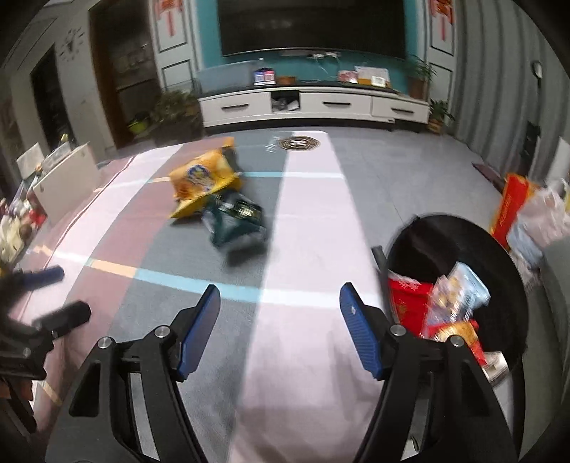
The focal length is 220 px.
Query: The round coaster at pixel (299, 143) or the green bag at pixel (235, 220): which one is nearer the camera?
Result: The green bag, I think.
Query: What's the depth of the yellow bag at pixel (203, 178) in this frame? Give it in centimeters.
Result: The camera is 24.3 centimeters from the yellow bag at pixel (203, 178).
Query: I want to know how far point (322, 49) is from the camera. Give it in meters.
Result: Roughly 1.387 meters from the viewpoint.
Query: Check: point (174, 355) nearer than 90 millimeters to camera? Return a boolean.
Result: True
